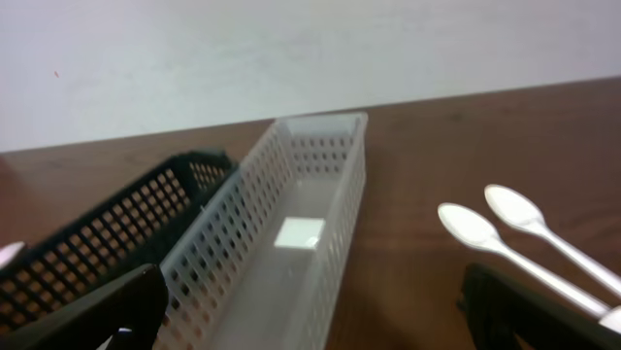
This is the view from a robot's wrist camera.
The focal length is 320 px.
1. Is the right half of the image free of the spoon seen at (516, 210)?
No
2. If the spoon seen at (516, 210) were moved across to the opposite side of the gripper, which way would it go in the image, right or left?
Left
